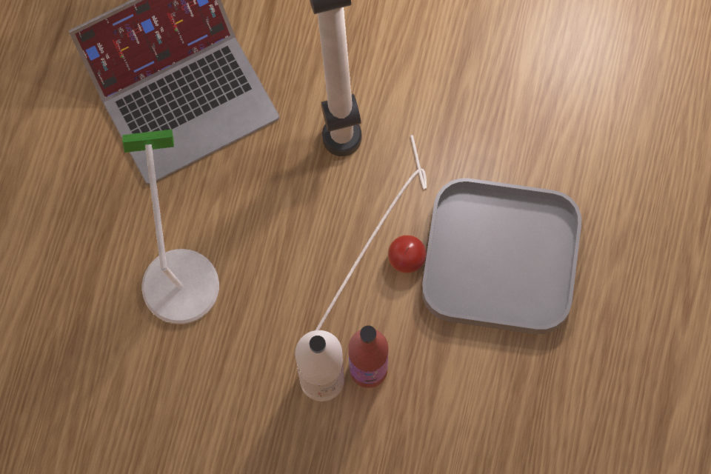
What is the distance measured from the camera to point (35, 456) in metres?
3.480

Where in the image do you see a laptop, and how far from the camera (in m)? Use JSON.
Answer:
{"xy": [174, 78], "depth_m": 3.696}

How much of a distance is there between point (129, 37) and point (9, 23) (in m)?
0.304

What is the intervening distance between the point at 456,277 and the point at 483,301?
0.073 m

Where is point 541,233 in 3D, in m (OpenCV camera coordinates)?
(0.379, -0.007, 3.601)

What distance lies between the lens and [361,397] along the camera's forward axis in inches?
138.15

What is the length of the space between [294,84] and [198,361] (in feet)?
2.037

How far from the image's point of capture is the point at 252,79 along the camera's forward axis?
3694 millimetres

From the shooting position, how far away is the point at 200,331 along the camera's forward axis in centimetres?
355.1

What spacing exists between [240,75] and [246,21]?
12.9cm

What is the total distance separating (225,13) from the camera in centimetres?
367.9

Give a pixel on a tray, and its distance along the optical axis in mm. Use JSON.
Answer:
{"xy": [501, 255], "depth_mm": 3588}

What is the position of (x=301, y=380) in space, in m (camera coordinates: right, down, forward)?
(-0.103, 0.276, 3.407)

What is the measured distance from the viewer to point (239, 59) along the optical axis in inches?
145.95

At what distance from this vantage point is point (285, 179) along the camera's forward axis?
143.39 inches

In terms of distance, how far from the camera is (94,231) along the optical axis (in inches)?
142.26
